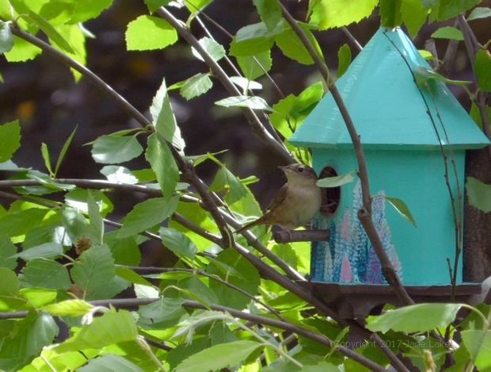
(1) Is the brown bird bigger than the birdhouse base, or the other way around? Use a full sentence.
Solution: Physically, out of the birdhouse base and the brown bird, the larger is the birdhouse base.
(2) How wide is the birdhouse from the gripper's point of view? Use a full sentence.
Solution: The birdhouse measures 0.22 m across.
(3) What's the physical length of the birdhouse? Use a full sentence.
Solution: Judging from the image, the birdhouse is about 0.32 m long.
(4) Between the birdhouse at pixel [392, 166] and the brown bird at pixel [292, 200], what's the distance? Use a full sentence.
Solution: The distance from the birdhouse at pixel [392, 166] to the brown bird at pixel [292, 200] is 0.21 m.
